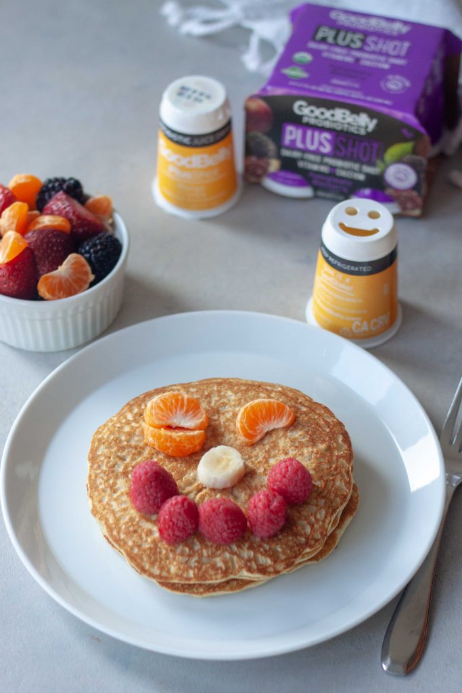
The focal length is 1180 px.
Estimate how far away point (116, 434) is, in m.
0.542
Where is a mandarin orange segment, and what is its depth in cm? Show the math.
Location: (176, 411)
Endpoints: (145, 408), (208, 416)
Apparent size = √((208 − 145)² + (416 − 408)²) = 64 px
Physical size ≈ 2.8 cm
Distance = focal length × physical size ÷ apparent size = 1180 × 2.8 ÷ 64 = 51.6 cm
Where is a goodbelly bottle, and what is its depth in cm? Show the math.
Location: (357, 275)
Endpoints: (356, 342), (358, 199)
Apparent size = √((358 − 356)² + (342 − 199)²) = 143 px
Physical size ≈ 7.2 cm
Distance = focal length × physical size ÷ apparent size = 1180 × 7.2 ÷ 143 = 59.4 cm
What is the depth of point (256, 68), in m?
0.788
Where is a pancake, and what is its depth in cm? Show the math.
Location: (258, 459)
Endpoints: (91, 504), (351, 469)
Apparent size = √((351 − 91)² + (504 − 469)²) = 262 px
Physical size ≈ 11.6 cm
Distance = focal length × physical size ÷ apparent size = 1180 × 11.6 ÷ 262 = 52.2 cm
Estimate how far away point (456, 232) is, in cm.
68.3
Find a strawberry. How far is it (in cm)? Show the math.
Location: (75, 216)
Endpoints: (51, 199), (99, 233)
Apparent size = √((99 − 51)² + (233 − 199)²) = 59 px
Physical size ≈ 3.0 cm
Distance = focal length × physical size ÷ apparent size = 1180 × 3.0 ÷ 59 = 60.0 cm
